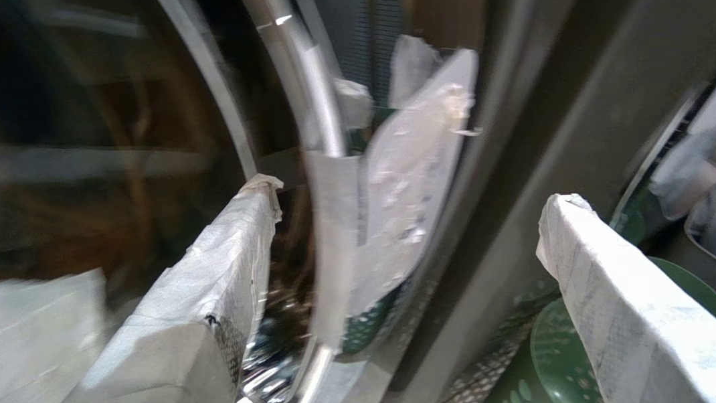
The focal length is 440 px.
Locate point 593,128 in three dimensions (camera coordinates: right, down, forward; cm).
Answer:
(13.5, -4.2, 25.0)

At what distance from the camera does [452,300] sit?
1.204 feet

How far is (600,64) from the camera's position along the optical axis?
20.9 centimetres

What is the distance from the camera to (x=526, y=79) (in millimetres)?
213

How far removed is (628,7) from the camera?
0.618 ft

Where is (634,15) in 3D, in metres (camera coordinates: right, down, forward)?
(0.121, -0.082, 0.192)

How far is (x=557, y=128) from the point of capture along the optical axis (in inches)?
9.27

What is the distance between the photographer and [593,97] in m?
0.227

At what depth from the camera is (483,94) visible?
217 millimetres

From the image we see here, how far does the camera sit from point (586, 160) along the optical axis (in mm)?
274

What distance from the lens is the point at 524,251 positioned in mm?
344

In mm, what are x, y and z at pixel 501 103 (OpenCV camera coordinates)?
(72, -49, 222)
